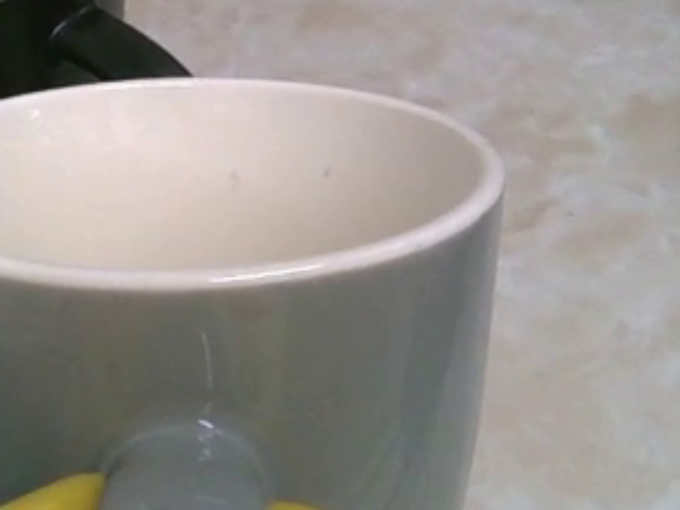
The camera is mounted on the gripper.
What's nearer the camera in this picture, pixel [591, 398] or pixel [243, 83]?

pixel [243, 83]

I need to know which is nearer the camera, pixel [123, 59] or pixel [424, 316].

pixel [424, 316]

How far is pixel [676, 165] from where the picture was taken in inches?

12.1 inches

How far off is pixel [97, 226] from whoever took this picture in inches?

5.8 inches

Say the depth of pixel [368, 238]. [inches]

5.5 inches

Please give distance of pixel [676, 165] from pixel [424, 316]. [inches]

9.0 inches

